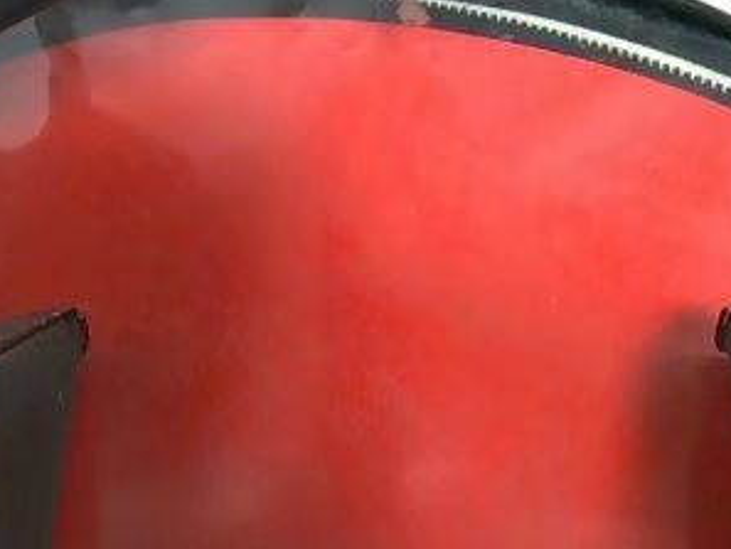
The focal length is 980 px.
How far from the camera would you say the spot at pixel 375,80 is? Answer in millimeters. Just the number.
124
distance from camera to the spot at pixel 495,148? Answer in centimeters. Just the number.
11.9
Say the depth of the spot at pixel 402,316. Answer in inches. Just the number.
4.2
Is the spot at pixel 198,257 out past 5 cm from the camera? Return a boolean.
True
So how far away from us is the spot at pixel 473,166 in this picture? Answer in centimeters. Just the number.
11.8
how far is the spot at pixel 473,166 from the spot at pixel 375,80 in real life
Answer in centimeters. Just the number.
1.8
